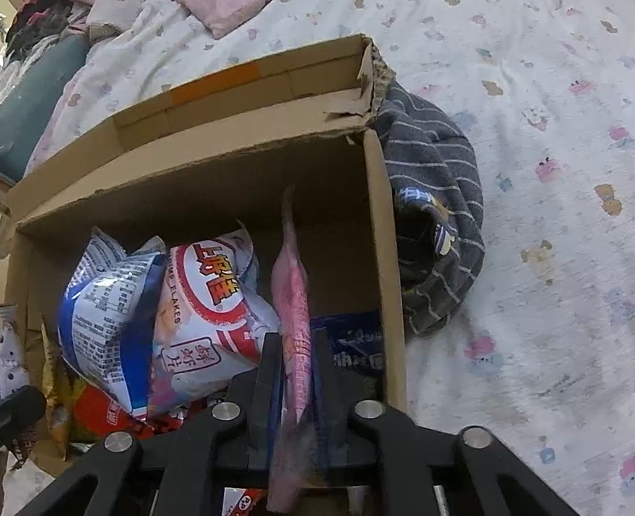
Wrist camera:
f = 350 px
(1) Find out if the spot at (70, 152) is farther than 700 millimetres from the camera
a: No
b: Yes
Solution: a
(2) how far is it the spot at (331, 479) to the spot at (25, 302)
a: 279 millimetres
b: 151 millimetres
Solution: a
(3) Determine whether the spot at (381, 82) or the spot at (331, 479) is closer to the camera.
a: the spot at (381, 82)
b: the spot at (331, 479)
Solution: b
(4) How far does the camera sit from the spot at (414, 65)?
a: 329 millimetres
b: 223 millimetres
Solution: a
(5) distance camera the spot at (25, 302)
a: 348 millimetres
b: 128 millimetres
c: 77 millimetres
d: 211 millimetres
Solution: d
